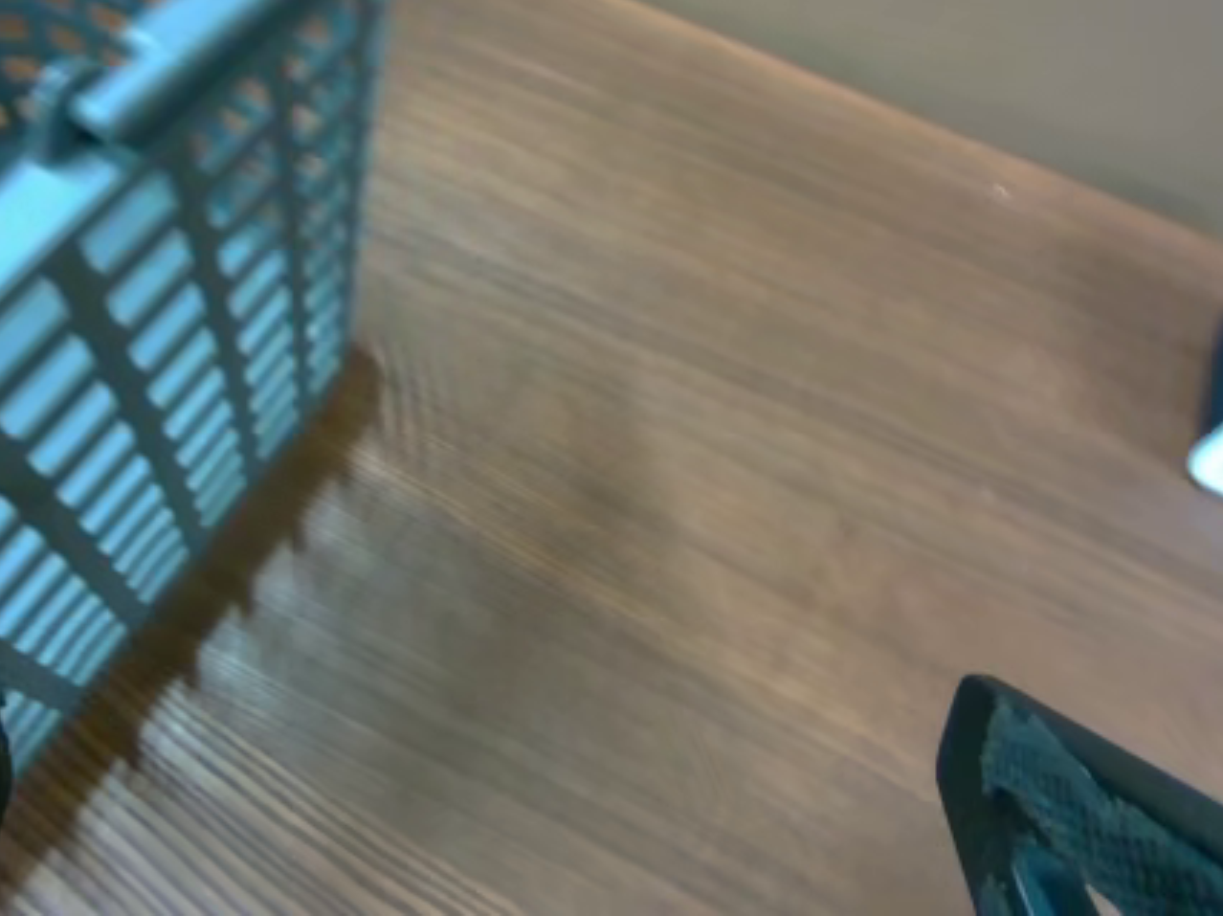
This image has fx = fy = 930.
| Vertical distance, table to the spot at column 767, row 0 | 1.0 in. |
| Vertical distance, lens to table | 15.8 in. |
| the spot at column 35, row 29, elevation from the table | 4.0 in. |
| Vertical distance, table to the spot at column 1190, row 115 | 2.1 in. |
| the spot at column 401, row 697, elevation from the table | 0.0 in. |
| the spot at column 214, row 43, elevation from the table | 11.1 in. |
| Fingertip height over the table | 11.9 in. |
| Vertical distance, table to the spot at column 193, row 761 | 0.0 in. |
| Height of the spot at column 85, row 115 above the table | 11.1 in. |
